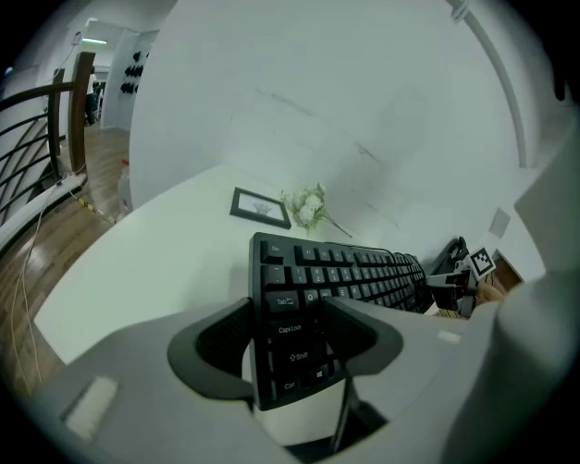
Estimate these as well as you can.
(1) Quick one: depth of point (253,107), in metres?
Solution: 0.354 metres.
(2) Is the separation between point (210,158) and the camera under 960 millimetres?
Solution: Yes.
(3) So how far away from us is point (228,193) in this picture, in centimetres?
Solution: 33.2 centimetres.
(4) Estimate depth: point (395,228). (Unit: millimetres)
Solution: 596 millimetres.
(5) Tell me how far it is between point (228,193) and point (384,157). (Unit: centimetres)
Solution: 54.5 centimetres.
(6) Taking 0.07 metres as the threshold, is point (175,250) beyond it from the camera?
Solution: Yes.
